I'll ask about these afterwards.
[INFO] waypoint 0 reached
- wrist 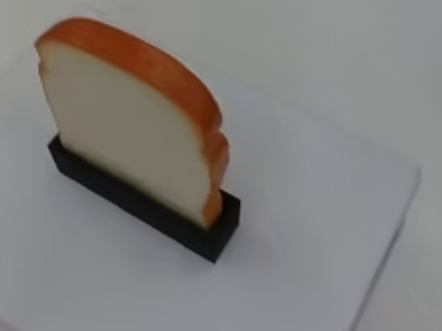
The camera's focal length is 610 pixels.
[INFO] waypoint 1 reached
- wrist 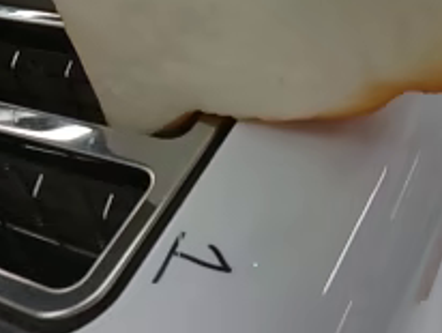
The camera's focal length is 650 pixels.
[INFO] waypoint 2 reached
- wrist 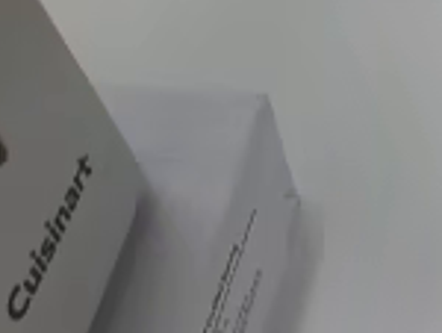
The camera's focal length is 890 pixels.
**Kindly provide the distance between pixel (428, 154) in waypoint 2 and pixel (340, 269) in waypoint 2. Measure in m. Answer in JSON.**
{"answer_m": 0.053}

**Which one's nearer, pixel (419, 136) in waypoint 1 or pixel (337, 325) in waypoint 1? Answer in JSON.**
{"answer": "pixel (337, 325) in waypoint 1"}

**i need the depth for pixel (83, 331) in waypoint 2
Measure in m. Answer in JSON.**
{"answer_m": 0.215}

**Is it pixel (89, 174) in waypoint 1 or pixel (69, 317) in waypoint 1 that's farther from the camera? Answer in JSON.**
{"answer": "pixel (89, 174) in waypoint 1"}

